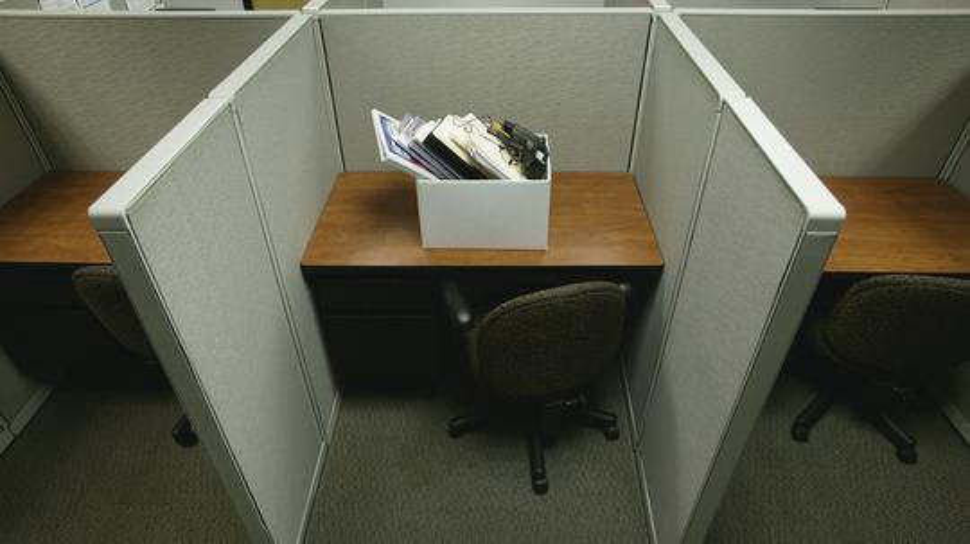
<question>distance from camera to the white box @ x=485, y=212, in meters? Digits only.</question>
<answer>2.2</answer>
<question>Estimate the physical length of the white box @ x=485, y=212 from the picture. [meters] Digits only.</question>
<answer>0.4</answer>
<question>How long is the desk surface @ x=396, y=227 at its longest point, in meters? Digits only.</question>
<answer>1.2</answer>
